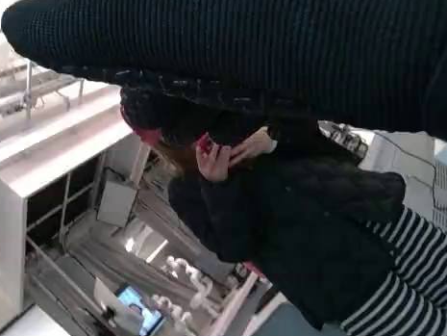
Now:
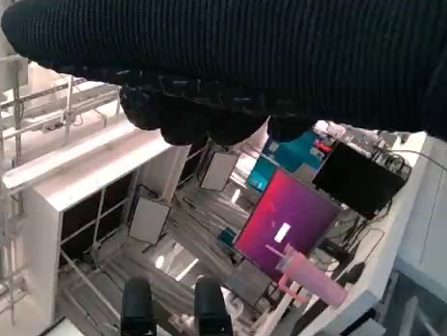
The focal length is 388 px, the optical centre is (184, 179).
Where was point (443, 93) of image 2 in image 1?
on the gripper
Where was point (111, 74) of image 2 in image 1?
on the gripper
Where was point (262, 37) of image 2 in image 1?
on the gripper
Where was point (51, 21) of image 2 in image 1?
on the gripper
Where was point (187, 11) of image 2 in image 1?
on the gripper
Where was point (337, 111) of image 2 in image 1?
on the gripper
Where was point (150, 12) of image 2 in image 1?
on the gripper
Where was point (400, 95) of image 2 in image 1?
on the gripper
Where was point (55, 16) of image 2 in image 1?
on the gripper
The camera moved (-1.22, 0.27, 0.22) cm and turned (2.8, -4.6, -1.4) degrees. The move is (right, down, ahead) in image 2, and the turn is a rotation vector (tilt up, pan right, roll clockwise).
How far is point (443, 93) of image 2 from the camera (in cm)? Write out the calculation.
Match in image 1: it moves with the camera, so can't triangulate
Estimated depth ≈ 4.7 cm
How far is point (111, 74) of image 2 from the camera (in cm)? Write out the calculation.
Match in image 1: it moves with the camera, so can't triangulate
Estimated depth ≈ 7.6 cm
